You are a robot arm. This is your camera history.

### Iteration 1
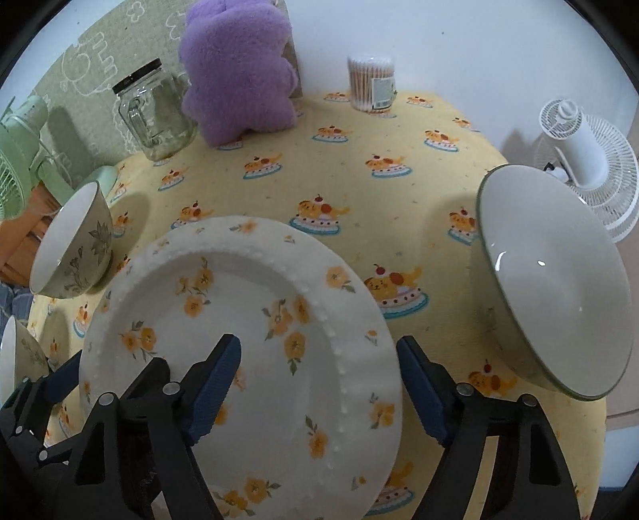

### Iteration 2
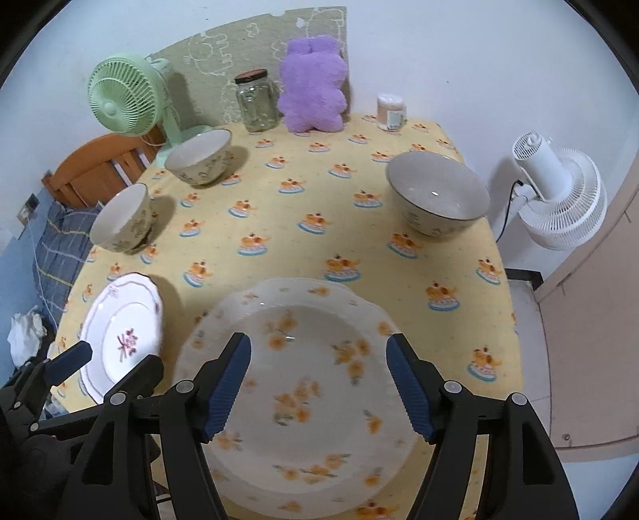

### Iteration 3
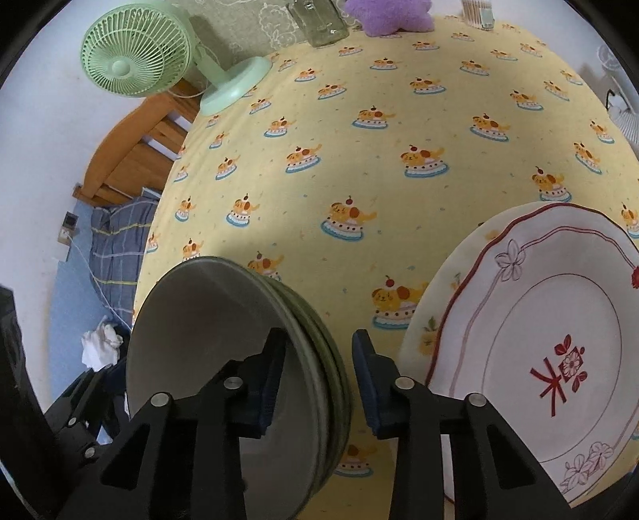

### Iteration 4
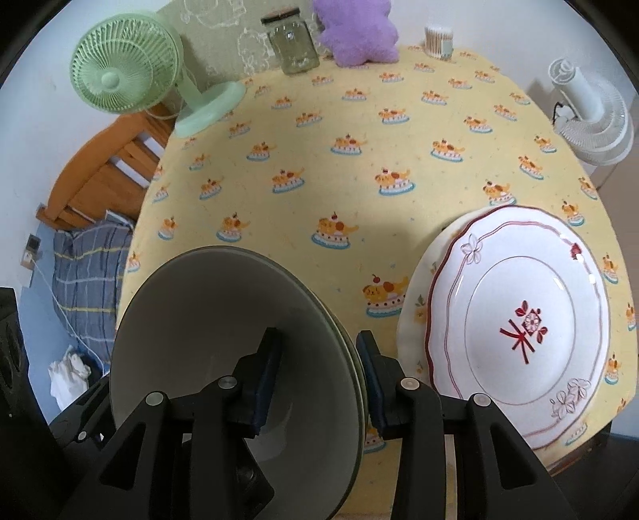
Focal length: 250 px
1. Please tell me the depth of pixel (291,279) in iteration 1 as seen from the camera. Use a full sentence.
The camera is separated from pixel (291,279) in iteration 1 by 12.5 centimetres.
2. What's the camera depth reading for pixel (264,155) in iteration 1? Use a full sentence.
Pixel (264,155) in iteration 1 has a depth from the camera of 22.8 centimetres.
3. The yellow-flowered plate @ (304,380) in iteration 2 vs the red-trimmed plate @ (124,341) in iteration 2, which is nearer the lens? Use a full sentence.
Comparing the yellow-flowered plate @ (304,380) in iteration 2 and the red-trimmed plate @ (124,341) in iteration 2, the smaller distance from the camera belongs to the yellow-flowered plate.
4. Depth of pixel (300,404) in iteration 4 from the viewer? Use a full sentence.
The distance between the lens and pixel (300,404) in iteration 4 is 11.0 centimetres.
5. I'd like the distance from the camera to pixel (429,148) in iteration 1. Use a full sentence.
The scene depth at pixel (429,148) in iteration 1 is 20.9 centimetres.
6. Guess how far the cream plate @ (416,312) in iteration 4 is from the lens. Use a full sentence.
In camera coordinates, the cream plate @ (416,312) in iteration 4 has a depth of 15.0 centimetres.
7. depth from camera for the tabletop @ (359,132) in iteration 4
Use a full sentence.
The tabletop @ (359,132) in iteration 4 sits 26.8 centimetres from the camera.
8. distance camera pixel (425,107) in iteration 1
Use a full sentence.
Pixel (425,107) in iteration 1 sits 25.5 centimetres from the camera.
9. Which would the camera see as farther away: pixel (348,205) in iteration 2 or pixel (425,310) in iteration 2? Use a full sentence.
Of the two, pixel (348,205) in iteration 2 and pixel (425,310) in iteration 2, the farther is pixel (348,205) in iteration 2.
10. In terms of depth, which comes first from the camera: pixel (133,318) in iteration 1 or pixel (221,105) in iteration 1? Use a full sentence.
Between pixel (133,318) in iteration 1 and pixel (221,105) in iteration 1, the one closer to the camera is pixel (133,318) in iteration 1.
